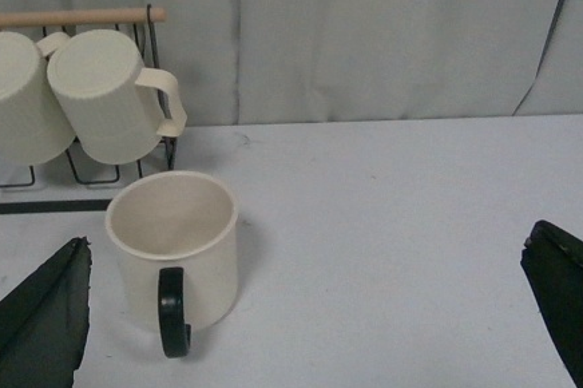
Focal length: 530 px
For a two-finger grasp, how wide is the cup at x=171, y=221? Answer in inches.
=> 3.2in
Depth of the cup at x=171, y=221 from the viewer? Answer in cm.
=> 43.8cm
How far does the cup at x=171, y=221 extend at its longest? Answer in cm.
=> 11.8cm
